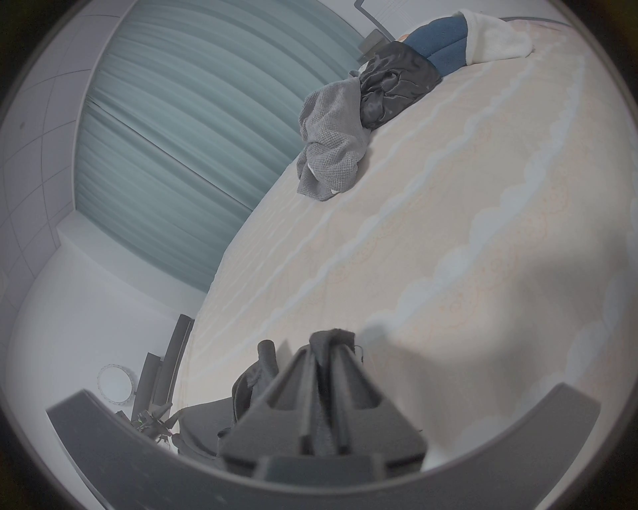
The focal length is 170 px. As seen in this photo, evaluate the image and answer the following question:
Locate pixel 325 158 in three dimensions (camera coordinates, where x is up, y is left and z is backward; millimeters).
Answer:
(123, -9, -202)

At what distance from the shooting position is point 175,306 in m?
1.836

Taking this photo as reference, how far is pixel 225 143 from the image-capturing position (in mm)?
1125

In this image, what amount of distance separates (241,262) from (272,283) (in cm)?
32.8

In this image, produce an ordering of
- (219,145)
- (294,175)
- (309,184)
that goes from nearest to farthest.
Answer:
(309,184) → (294,175) → (219,145)

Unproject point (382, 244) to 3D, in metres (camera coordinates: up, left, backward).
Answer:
(0.008, -0.049, -0.126)

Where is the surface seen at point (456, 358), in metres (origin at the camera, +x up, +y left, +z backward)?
(-0.047, -0.062, -0.057)

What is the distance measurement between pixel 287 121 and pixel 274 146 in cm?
21.9

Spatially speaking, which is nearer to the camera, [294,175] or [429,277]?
[429,277]

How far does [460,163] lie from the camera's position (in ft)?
0.321

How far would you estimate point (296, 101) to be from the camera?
0.984 metres

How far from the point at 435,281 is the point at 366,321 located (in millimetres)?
49

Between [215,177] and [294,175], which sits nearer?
[294,175]

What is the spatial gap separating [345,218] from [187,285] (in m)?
2.741

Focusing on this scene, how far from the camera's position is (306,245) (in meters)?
0.223

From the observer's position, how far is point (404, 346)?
7.9cm

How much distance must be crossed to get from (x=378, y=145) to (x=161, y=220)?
2.178 m

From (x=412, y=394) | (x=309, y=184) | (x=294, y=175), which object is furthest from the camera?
(x=294, y=175)

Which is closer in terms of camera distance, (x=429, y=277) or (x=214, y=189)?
(x=429, y=277)

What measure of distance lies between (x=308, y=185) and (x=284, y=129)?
47.53 inches

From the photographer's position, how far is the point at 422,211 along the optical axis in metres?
0.111

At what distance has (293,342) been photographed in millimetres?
147

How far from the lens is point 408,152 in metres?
0.154
